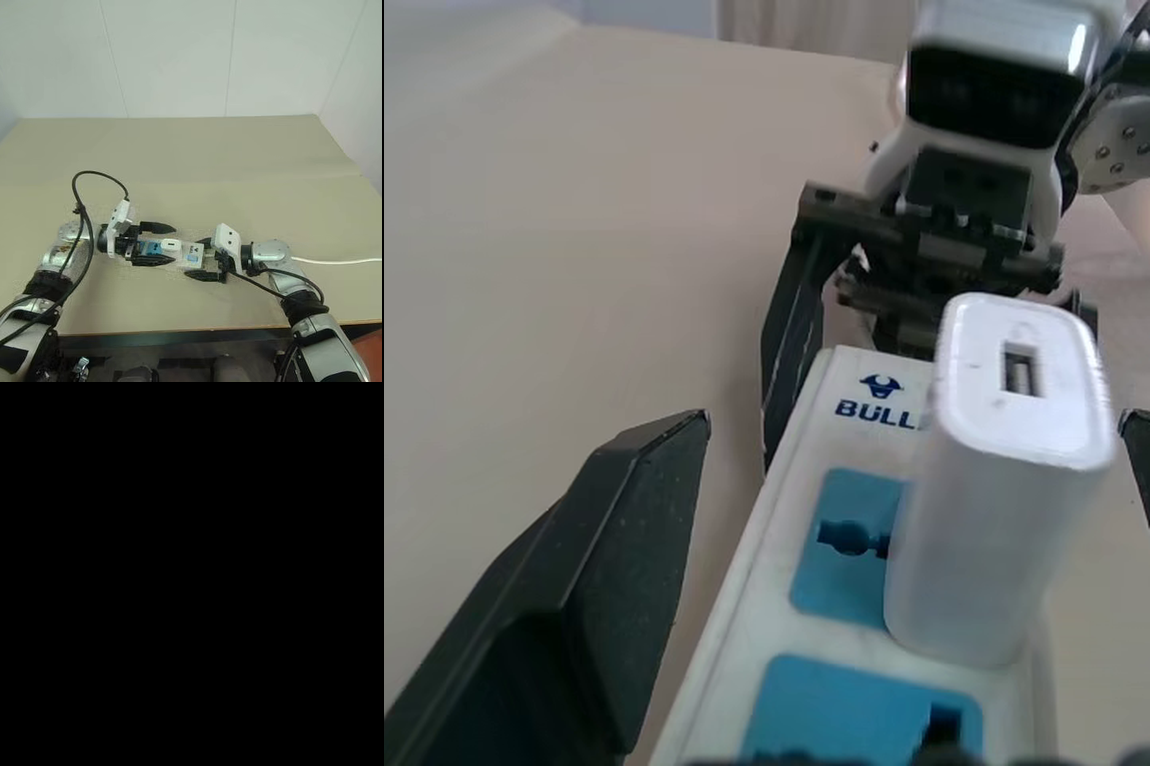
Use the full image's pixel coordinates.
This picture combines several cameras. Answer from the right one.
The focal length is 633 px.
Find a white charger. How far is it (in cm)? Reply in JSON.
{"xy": [997, 481], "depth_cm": 8.8}
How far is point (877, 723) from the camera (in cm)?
10.5
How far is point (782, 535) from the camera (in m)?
0.131
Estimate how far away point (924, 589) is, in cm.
10.5
